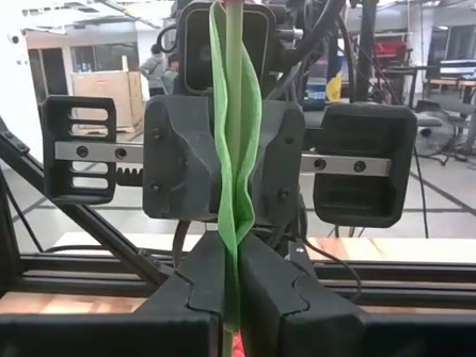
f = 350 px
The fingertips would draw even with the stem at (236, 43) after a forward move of 0.01m.
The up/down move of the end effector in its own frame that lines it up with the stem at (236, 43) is 0.06m up.
